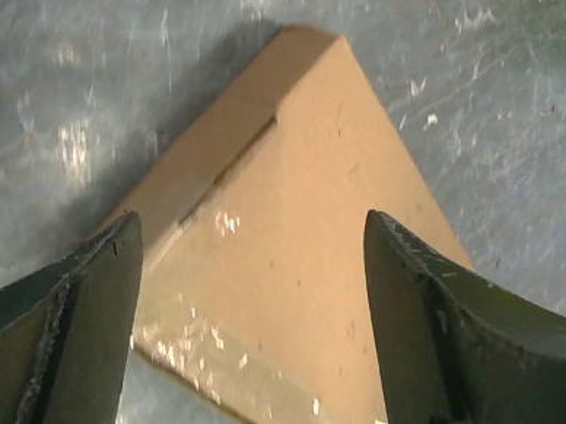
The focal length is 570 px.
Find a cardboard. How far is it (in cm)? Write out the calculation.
Position in the image: (256, 204)
Opposite edges: (208, 395), (388, 119)
Size in the image = sqrt((388 - 208)^2 + (395 - 119)^2) = 330 px
True size ≈ 12.9 cm
Depth = focal length * true size / size in the image = 570 * 12.9 / 330 = 22.3 cm
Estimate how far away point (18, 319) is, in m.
0.082
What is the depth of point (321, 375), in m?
0.254
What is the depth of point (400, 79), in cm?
28.0
